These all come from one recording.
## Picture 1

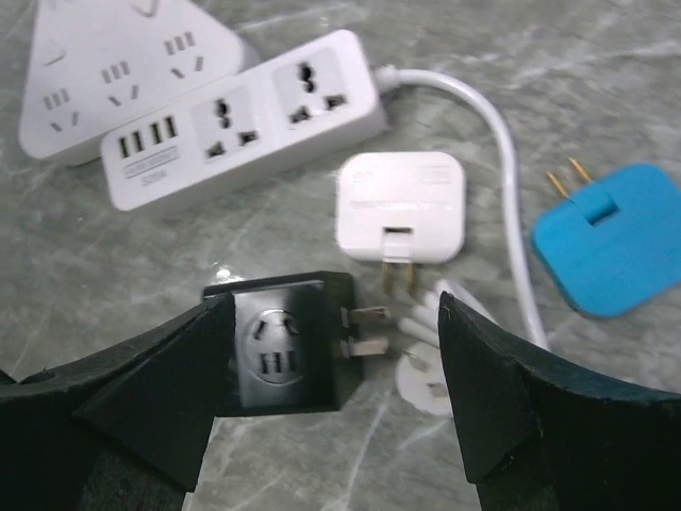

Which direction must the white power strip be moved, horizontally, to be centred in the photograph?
right

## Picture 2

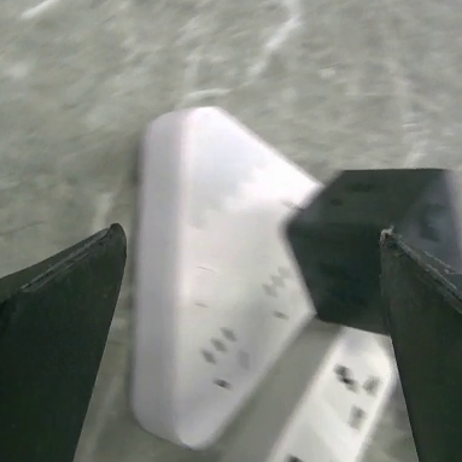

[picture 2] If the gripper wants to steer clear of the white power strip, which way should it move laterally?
left

